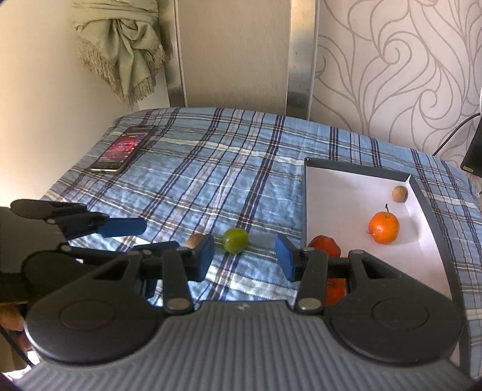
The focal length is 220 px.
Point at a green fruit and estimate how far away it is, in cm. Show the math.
Position in the image: (235, 238)
Endpoints: (222, 240), (248, 240)
Apparent span = 248 − 222 = 26 px
Actual span ≈ 2.6 cm
Depth = focal length × actual span / apparent span = 220 × 2.6 / 26 = 22.0 cm
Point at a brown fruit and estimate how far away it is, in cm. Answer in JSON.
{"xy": [399, 194], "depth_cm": 26.5}
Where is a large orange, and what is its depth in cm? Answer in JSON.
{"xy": [384, 226], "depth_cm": 21.0}
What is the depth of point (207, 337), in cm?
4.4
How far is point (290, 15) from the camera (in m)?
0.36
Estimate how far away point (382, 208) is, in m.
0.27
